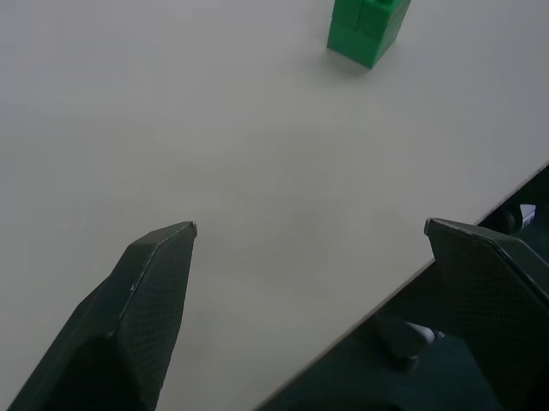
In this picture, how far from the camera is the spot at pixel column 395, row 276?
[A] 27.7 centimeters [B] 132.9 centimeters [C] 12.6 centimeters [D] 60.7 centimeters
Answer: C
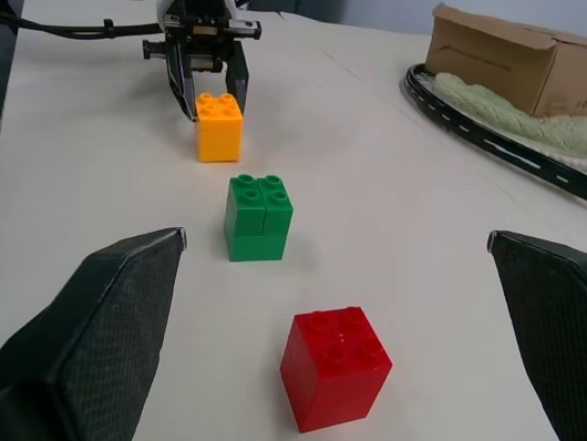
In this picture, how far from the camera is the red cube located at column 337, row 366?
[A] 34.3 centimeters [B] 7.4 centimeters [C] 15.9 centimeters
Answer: C
